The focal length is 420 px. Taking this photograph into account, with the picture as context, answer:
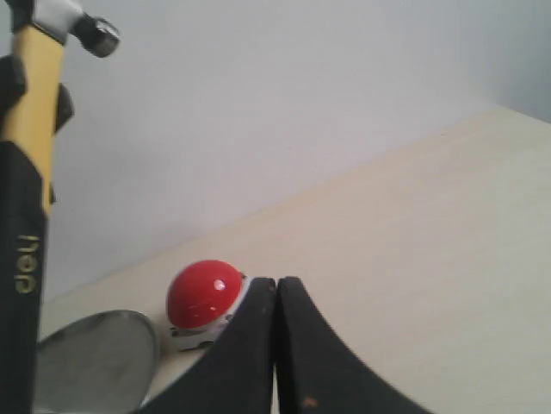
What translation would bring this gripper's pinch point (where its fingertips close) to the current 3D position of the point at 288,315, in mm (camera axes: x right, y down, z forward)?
(4, -4, -27)

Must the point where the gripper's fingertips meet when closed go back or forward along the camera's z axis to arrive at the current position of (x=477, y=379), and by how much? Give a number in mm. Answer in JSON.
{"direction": "forward", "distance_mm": 210}

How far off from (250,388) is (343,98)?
575 mm

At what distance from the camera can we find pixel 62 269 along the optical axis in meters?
0.66

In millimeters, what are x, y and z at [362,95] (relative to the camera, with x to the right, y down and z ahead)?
(126, -136, 611)

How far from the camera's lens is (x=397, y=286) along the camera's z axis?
0.43 m

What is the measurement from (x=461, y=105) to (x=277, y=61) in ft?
0.98

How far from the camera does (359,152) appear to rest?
0.66 metres

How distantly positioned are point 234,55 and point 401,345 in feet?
1.27

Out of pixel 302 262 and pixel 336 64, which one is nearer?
pixel 302 262

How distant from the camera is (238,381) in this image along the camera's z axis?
0.226ft

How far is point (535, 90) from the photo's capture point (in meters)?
0.67

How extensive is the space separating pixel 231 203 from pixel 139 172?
14.5 cm

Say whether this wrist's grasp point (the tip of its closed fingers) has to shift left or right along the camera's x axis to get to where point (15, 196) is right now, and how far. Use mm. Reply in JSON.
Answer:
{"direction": "left", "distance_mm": 153}

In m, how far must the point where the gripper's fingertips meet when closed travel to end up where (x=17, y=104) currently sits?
0.23

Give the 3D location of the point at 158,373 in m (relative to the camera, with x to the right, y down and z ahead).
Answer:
(-0.125, 0.198, 0.462)

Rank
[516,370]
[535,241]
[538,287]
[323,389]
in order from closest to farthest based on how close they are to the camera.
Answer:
[323,389], [516,370], [538,287], [535,241]

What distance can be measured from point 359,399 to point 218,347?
2.9 cm

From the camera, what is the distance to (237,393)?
65 millimetres

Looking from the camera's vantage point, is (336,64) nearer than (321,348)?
No

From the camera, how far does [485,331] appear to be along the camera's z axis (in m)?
0.36

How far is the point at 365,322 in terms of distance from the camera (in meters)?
0.41

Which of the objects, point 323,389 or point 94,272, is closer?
point 323,389

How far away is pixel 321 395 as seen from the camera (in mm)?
65

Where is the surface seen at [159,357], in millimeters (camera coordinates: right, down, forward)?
(-129, 187, 481)

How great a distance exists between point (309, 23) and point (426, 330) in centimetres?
38.6

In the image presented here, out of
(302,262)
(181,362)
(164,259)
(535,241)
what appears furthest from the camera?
(164,259)
